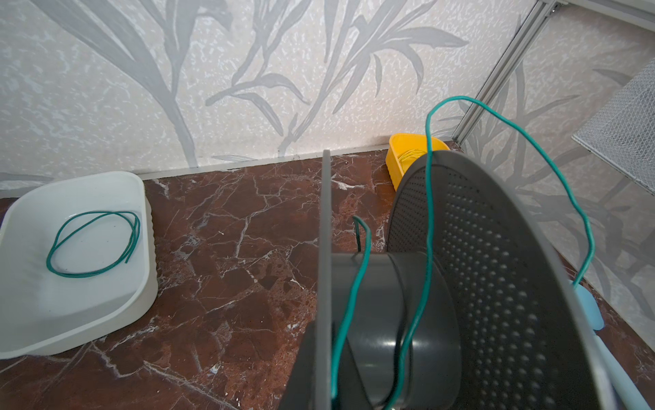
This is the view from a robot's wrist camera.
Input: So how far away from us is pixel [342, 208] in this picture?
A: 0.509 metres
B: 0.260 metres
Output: A
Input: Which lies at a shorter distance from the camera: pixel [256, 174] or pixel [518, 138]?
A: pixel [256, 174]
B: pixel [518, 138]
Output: A
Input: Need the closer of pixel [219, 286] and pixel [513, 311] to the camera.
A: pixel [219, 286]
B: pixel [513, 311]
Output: B
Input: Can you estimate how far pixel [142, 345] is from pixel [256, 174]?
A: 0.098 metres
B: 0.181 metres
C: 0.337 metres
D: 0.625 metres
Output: C
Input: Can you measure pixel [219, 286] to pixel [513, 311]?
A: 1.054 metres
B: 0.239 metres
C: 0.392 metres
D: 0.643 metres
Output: C
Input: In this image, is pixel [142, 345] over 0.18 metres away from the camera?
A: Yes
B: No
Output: A
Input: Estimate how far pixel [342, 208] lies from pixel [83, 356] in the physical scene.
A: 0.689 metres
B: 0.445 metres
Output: B
